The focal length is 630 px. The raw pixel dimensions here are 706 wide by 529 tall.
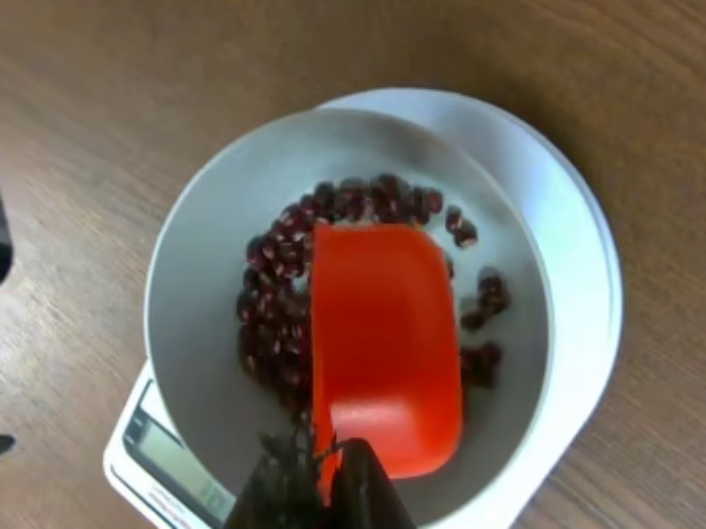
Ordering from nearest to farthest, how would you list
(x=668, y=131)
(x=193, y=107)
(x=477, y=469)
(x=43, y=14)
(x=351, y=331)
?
(x=351, y=331), (x=477, y=469), (x=668, y=131), (x=193, y=107), (x=43, y=14)

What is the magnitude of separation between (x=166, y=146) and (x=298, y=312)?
0.122 m

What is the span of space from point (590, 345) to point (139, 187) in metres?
0.208

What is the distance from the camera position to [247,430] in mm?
207

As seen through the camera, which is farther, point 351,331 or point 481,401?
point 481,401

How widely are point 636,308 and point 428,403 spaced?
134 mm

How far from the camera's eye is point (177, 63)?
0.286 metres

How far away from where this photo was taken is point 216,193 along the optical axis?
195 millimetres

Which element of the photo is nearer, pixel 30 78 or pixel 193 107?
pixel 193 107

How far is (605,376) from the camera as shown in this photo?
217 mm

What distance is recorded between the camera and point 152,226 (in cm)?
29.3

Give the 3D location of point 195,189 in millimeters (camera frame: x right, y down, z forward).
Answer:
(-47, -22, 187)

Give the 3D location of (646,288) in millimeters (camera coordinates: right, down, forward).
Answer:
(105, 9, 230)

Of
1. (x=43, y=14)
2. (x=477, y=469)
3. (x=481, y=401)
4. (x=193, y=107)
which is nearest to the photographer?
(x=477, y=469)

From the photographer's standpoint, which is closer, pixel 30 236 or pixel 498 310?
pixel 498 310

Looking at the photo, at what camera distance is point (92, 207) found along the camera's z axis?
303 millimetres

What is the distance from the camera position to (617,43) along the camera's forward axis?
0.755ft

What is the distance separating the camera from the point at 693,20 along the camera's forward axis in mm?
223

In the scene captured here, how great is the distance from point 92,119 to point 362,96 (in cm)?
15.5

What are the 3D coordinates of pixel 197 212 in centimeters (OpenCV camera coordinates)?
(-4.8, -1.6, 19.4)

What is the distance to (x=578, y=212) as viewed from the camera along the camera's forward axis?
7.86 inches

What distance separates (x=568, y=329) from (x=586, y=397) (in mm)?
31

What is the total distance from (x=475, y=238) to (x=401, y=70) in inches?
3.53
